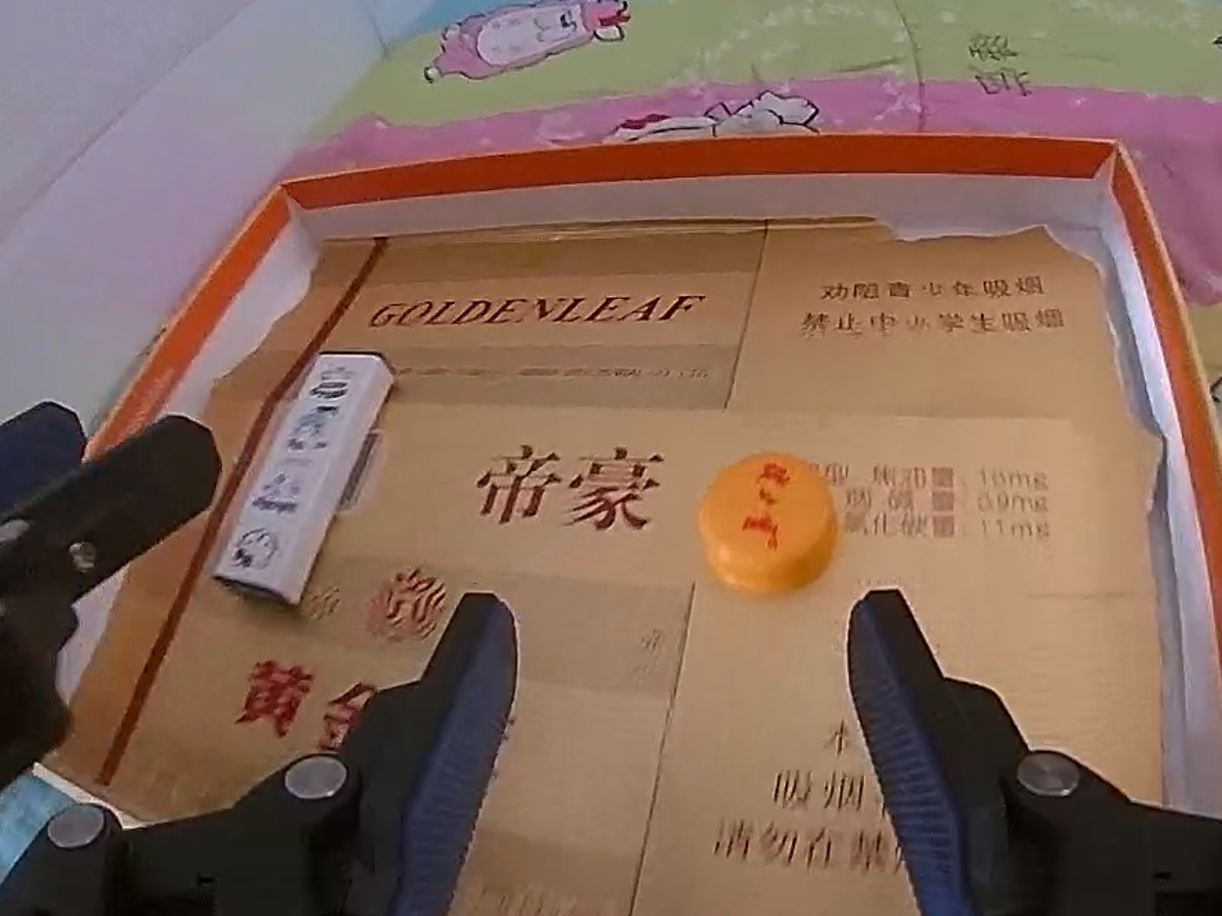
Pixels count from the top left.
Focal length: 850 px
Input: In the wrist camera's frame, what's the left/right, up/down and forward/back translation from the tray at (699, 159) to the orange round cap at (768, 528)? Round it.
Output: Right: 1 centimetre; down: 10 centimetres; back: 8 centimetres
Input: Based on the image, is the orange round cap at (768, 528) less than 7.5 centimetres across? Answer yes or no.
Output: Yes
